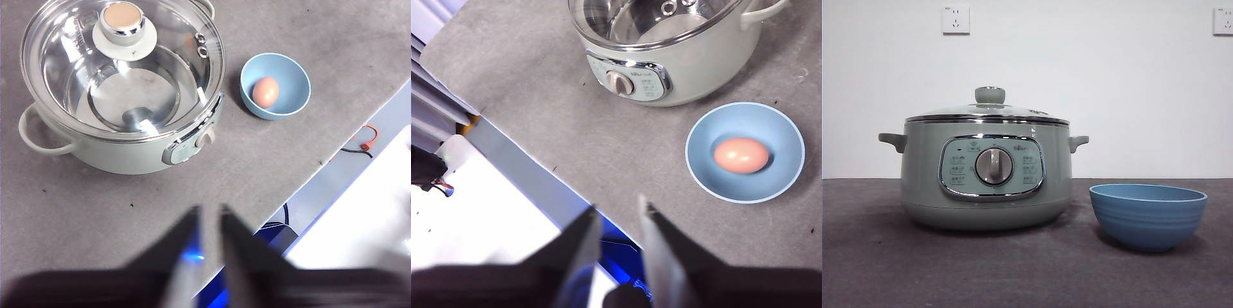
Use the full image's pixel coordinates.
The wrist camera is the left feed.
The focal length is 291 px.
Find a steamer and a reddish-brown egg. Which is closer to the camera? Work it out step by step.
Steamer: pixel (128, 155), depth ≈ 34.8 cm
Reddish-brown egg: pixel (266, 91), depth ≈ 48.4 cm
Depths: 34.8 < 48.4
Answer: steamer
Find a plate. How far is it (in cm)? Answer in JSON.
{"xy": [291, 70], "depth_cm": 50.2}
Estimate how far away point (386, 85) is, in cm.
57.1
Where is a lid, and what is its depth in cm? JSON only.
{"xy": [63, 58], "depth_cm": 37.9}
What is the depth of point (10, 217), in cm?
40.3
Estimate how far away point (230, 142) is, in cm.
48.6
